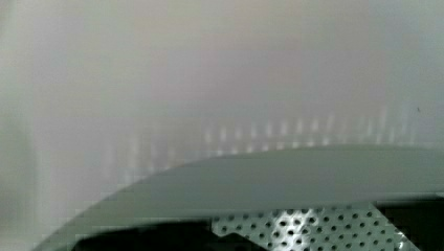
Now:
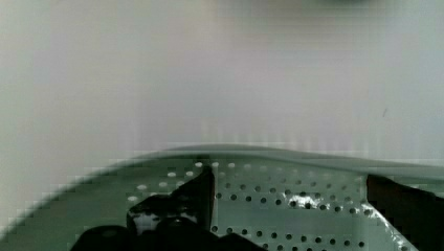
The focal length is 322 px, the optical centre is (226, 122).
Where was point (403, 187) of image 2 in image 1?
on the gripper
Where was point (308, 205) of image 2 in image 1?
out of view
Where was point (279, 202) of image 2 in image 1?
out of view
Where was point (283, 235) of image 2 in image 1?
out of view
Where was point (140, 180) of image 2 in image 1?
out of view
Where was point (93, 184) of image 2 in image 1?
out of view
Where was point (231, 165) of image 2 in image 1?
out of view
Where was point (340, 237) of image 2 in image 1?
out of view
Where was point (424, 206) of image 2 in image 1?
on the gripper
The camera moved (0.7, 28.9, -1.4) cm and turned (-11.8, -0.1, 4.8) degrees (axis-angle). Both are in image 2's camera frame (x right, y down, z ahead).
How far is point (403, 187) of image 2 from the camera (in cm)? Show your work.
Match in image 1: it moves with the camera, so can't triangulate
Depth ~ 14.3 cm
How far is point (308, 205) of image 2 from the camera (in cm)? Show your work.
Match in image 1: out of view, so can't triangulate
Depth ~ 18.9 cm
